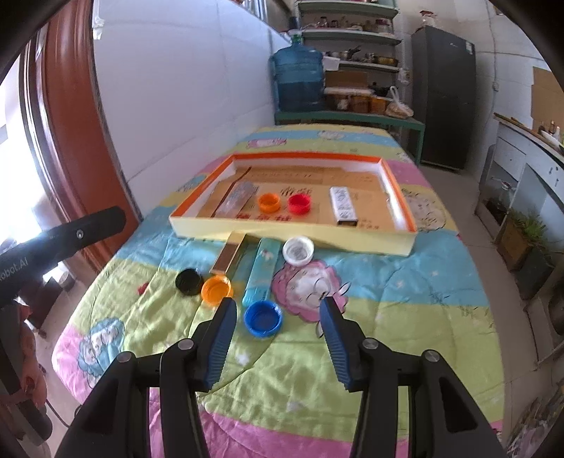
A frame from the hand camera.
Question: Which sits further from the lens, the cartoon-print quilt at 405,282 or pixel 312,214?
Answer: pixel 312,214

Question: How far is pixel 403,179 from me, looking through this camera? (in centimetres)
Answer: 35.7

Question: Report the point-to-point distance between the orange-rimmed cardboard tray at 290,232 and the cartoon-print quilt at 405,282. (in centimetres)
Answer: 13.3

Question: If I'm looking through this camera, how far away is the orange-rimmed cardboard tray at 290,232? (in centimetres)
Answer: 23.1

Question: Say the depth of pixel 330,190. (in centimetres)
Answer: 31.8

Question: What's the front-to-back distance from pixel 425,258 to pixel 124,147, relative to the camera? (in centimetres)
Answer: 4.6

